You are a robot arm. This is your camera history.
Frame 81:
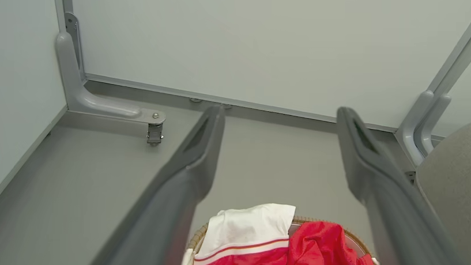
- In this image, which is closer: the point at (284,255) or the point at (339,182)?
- The point at (284,255).
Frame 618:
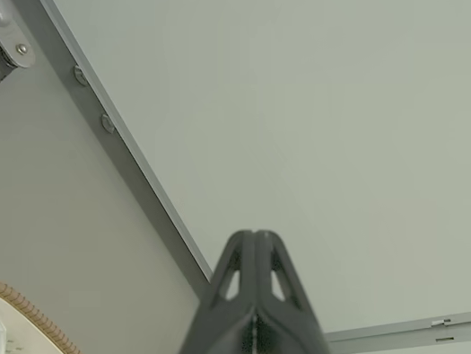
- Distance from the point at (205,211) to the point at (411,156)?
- 36.6 cm.
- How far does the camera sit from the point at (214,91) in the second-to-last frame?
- 79.3 cm.
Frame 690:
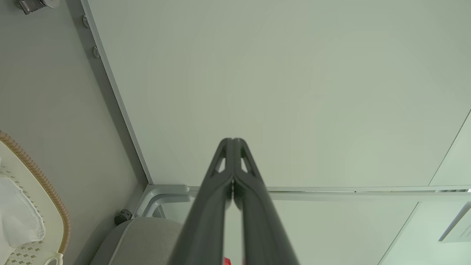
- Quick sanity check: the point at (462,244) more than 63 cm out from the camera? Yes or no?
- Yes.
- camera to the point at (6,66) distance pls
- 41.6 cm.
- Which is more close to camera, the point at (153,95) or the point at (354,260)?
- The point at (153,95).
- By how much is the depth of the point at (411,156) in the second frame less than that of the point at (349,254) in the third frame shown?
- 36.2 cm.
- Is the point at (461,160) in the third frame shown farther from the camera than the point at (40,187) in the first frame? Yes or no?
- Yes.
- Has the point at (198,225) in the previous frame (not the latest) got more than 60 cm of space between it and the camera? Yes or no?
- Yes.
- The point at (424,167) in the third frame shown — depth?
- 76.2 cm.
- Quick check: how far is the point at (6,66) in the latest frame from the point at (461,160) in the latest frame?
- 131.0 cm.
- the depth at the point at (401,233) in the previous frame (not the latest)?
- 74.9 cm.
